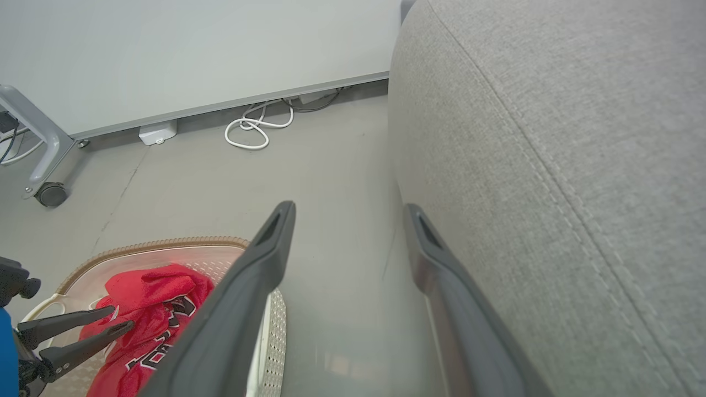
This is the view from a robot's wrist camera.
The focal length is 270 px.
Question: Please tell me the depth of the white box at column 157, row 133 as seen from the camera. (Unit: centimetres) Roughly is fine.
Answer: 74

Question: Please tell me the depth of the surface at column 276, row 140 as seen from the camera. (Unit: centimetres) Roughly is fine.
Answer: 69

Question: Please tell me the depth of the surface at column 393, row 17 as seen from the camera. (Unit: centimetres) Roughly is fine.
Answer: 58

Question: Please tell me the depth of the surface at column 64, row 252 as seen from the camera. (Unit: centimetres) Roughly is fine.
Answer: 56

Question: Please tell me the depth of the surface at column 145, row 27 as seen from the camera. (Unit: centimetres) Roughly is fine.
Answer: 53

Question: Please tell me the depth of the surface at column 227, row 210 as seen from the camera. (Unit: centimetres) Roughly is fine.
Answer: 57

